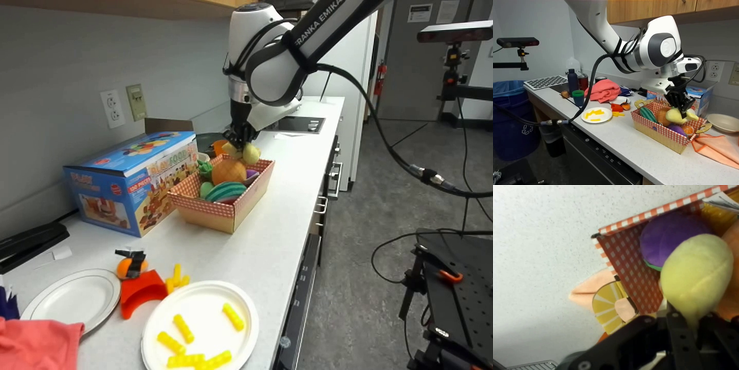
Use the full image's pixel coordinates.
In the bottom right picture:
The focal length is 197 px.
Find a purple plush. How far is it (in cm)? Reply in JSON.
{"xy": [666, 239], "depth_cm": 20.2}
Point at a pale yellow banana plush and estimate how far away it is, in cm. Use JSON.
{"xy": [697, 271], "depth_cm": 13.1}
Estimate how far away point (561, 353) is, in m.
0.49
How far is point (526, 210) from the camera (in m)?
0.28
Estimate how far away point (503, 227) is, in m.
0.30
